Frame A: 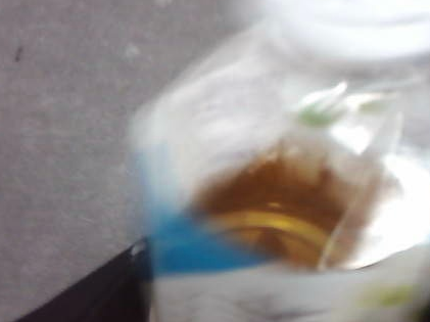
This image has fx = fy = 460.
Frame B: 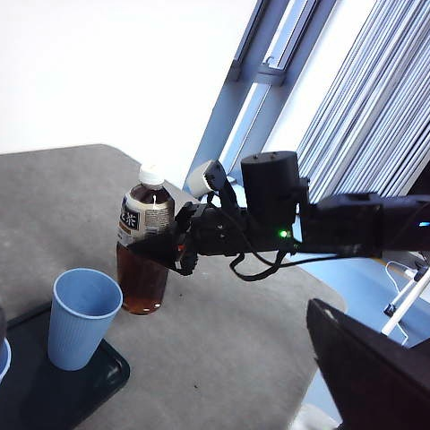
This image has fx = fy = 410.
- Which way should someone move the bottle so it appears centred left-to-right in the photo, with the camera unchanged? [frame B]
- Right.
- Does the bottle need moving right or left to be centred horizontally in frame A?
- Left.
